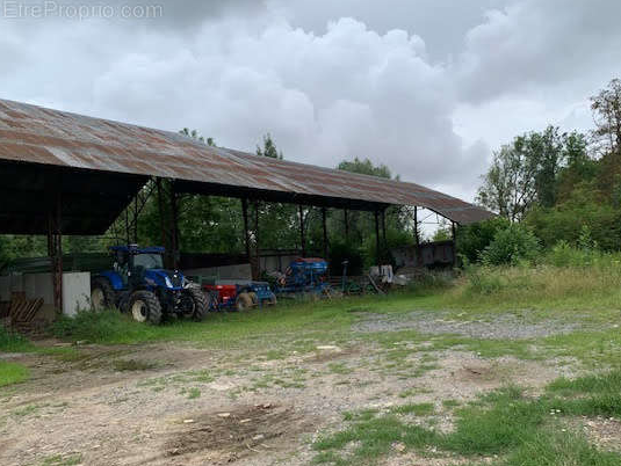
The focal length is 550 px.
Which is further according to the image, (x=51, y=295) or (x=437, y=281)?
(x=437, y=281)

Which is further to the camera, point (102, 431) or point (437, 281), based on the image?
point (437, 281)

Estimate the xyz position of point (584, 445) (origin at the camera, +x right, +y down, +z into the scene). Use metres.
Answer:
(1.65, 1.29, 3.20)

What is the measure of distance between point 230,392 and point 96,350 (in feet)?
18.7

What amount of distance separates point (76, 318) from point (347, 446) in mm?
10718

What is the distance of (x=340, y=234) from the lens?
36.4 meters

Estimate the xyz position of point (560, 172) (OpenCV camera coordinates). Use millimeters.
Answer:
(21254, -5184, 45856)

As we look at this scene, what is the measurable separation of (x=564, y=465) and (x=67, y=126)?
681 inches

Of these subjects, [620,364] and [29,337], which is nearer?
[620,364]

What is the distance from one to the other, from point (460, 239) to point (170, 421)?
76.9ft

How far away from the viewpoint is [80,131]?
55.5 ft

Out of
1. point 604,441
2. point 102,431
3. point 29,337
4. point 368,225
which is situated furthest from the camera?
point 368,225

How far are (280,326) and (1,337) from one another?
19.2ft

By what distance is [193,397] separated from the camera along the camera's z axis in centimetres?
588

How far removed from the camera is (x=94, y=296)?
15.5 m

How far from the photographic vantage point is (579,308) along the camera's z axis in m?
10.7

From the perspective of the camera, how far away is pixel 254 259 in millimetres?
20469

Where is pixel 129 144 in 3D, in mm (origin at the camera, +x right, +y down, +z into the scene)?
(-5682, -2783, 17495)

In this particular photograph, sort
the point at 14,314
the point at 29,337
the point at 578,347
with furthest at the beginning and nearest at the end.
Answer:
the point at 14,314 → the point at 29,337 → the point at 578,347

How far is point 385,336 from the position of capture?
9.41 meters

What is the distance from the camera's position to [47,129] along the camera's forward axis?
51.5 ft

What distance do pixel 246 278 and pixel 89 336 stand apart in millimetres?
9077

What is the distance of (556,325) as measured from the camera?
894cm
